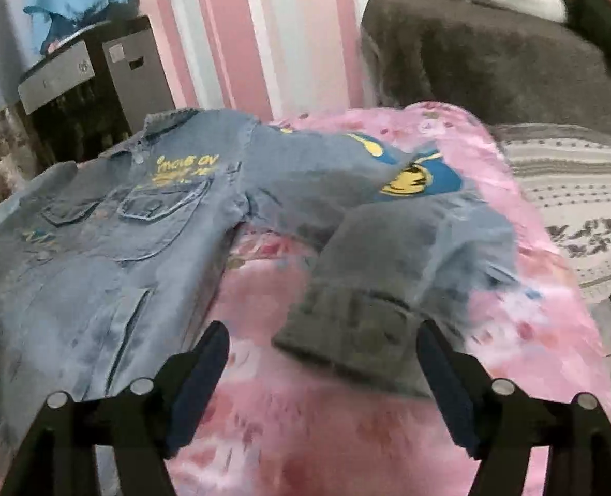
| the spot at (x=423, y=337) depth from viewpoint (m) | 0.102 |
| d_depth(the dark cabinet at (x=103, y=74), the spot at (x=479, y=417)) (m) | 0.515 |
| lens-to-spot at (x=110, y=187) distance (m) | 0.363 |
